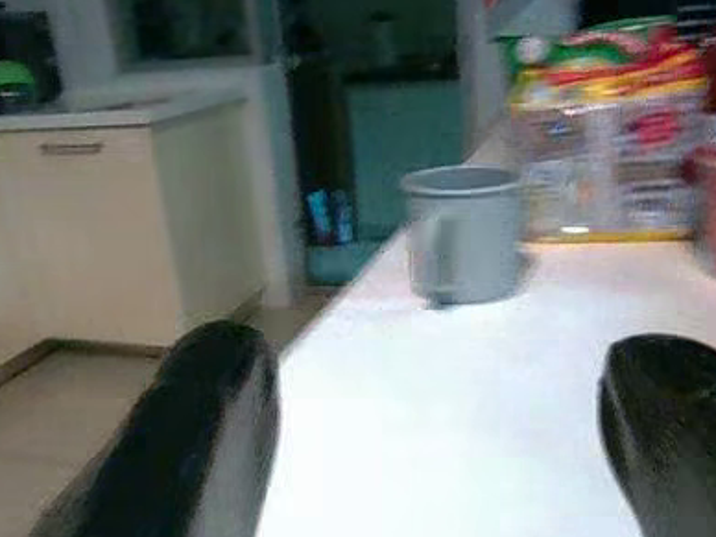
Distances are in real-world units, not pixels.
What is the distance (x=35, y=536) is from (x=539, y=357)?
37.1 cm

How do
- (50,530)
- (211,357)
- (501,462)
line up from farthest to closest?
1. (501,462)
2. (211,357)
3. (50,530)

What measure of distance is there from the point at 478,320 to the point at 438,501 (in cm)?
18.2

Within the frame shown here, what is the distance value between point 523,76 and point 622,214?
0.448 feet

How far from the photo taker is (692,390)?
0.079m

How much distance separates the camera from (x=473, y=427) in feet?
1.146

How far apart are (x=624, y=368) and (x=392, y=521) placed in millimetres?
218

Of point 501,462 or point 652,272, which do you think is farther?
point 652,272

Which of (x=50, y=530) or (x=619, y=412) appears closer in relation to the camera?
(x=50, y=530)

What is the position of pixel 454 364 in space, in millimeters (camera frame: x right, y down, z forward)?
(54, 54, 415)

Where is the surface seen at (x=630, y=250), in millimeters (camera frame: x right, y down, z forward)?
(206, -13, 562)

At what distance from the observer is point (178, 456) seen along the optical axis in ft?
0.220

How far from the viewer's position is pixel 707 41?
1.811 ft

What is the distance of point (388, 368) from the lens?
0.419m

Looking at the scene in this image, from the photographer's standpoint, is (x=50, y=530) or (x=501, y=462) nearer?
(x=50, y=530)

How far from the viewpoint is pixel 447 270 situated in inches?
18.79

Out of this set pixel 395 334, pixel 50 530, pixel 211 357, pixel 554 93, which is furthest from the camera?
pixel 554 93

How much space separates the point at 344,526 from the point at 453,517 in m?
0.043

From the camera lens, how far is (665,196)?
555 mm

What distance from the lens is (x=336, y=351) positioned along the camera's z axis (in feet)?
1.468

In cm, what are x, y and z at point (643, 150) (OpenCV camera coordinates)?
(21.0, -8.6, 54.9)

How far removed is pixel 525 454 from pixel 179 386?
0.269 metres

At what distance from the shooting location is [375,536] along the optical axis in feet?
0.940
